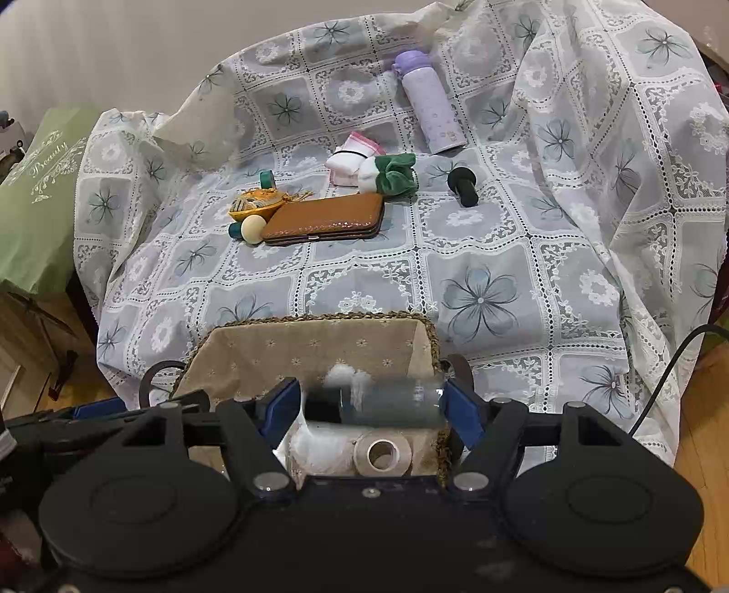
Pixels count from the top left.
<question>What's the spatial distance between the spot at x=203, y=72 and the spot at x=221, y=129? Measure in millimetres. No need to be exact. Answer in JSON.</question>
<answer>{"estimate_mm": 133}</answer>
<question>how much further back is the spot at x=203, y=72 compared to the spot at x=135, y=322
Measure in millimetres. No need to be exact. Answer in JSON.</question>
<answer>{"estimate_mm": 115}</answer>
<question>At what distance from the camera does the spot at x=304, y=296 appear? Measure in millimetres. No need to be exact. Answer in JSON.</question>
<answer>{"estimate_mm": 335}</answer>
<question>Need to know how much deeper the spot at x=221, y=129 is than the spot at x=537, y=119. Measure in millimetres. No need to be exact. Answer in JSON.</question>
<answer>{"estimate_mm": 175}</answer>
